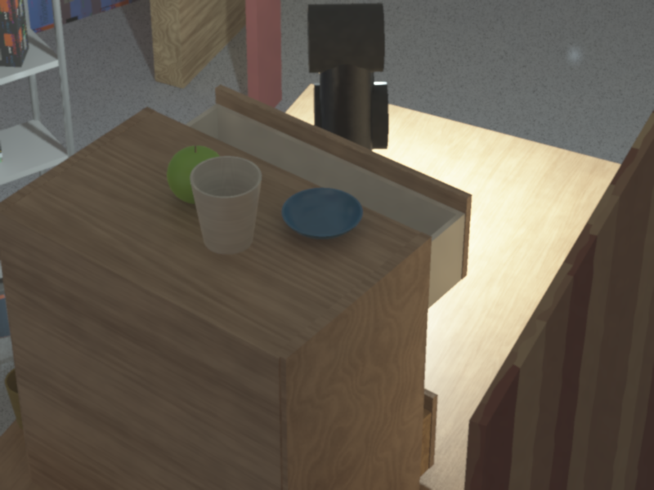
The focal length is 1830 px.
In terms of distance to the camera, between pixel [208, 229] and pixel [378, 33] the larger belongs to pixel [378, 33].
Looking through the camera, the bowl at [322, 212] is about 2.3 m away.
The camera sees pixel [65, 345] at a depth of 2.4 m.
In this image, the depth of the cup at [226, 202] is roughly 2.2 m.
Pixel [394, 467] is at a depth of 2.5 m.
The depth of pixel [427, 407] is 2.6 m.
Along the camera's viewing axis, pixel [261, 487] is 2.3 m out.
